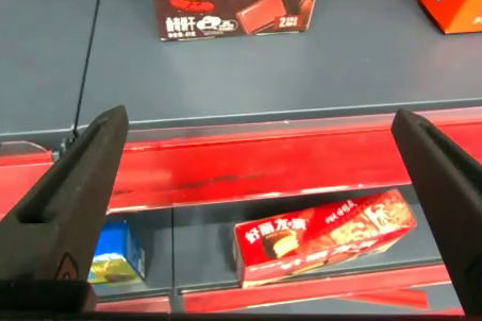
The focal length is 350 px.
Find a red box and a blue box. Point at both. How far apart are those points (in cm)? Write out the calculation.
Red box: at (326, 236), depth ~ 45.4 cm
Blue box: at (112, 251), depth ~ 42.9 cm
Gap across the image ~ 27.1 cm
Depth gap = 45.4 - 42.9 = 2.5 cm
Total distance = sqrt(gap across the image**2 + depth gap**2) = sqrt(27.1**2 + 2.5**2) = 27.2 cm
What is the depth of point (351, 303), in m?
0.551
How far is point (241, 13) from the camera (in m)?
0.199
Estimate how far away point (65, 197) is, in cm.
8.2
